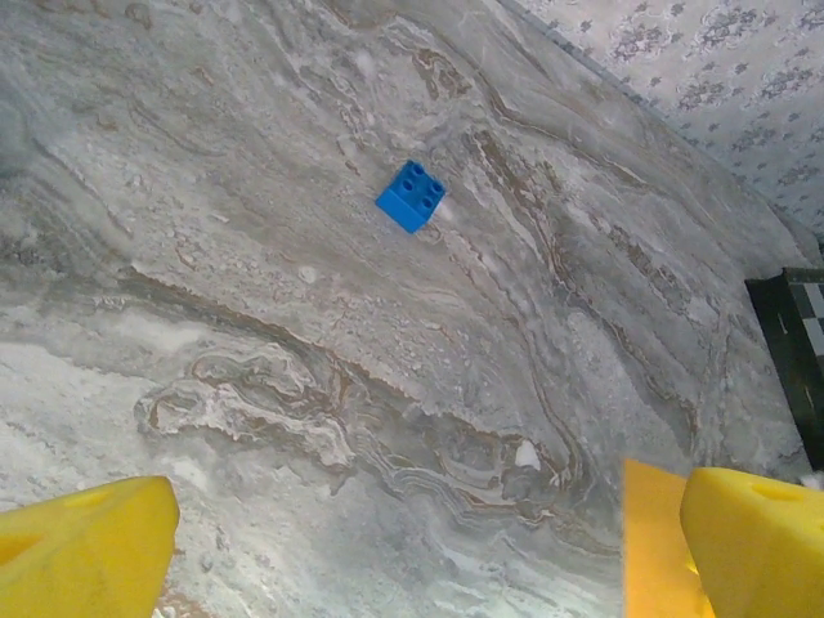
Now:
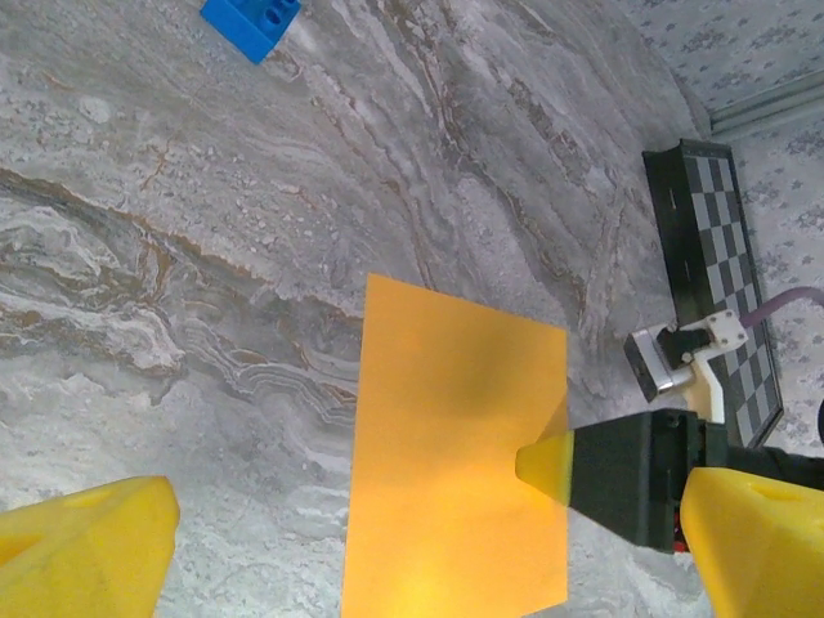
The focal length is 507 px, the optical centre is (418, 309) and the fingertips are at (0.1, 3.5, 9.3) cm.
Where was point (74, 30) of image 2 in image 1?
[299, 223]
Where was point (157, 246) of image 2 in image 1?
[340, 371]
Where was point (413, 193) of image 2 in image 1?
[530, 327]
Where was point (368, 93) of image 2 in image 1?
[492, 248]
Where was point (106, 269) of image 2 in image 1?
[307, 388]
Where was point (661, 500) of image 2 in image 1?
out of view
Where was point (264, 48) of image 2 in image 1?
[418, 223]
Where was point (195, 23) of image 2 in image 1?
[371, 210]
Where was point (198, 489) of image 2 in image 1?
[360, 571]
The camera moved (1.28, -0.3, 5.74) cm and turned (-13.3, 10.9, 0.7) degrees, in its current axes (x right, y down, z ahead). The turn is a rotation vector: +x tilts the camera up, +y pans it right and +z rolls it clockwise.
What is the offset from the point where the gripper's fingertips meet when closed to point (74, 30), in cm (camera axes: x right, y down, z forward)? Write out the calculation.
In image 1: (299, 223)
Lens distortion: small
Without the rotation = (299, 223) rotated by (13.3, -10.9, -0.7) degrees = (175, 86)
Parallax in x = 175 - 74 = 101 px
Pixels from centre = 175 - 418 = -243 px
Depth = (focal length · move right - pixels from centre · move ahead) / parallax = (507 · 1.28 - (-243) · 5.74) / 101 = (648.96 - (-1394.82)) / 101 = 2043.78 / 101 = 20.2 cm
Right of the camera ≈ -13.9 cm
Down from the camera ≈ -11.3 cm
Offset = (right, down, depth) - fingertips = (-13.9, -11.3, 20.2) - (0.1, 3.5, 9.3) = (-14.0, -14.8, 10.9) cm
Between the fingers? no
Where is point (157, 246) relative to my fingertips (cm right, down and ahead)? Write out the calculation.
In image 1: (340, 371)
Lens distortion: small
Without the rotation = (340, 371) rotated by (13.3, -10.9, -0.7) degrees = (237, 254)
Parallax in x = 237 - 157 = 80 px
Pixels from centre = 237 - 418 = -181 px
Depth = (focal length · move right - pixels from centre · move ahead) / parallax = (507 · 1.28 - (-181) · 5.74) / 80 = (648.96 - (-1038.94)) / 80 = 1687.9 / 80 = 21.1 cm
Right of the camera ≈ -11.0 cm
Down from the camera ≈ -2.7 cm
Offset = (right, down, depth) - fingertips = (-11.0, -2.7, 21.1) - (0.1, 3.5, 9.3) = (-11.1, -6.2, 11.8) cm
Between the fingers? no
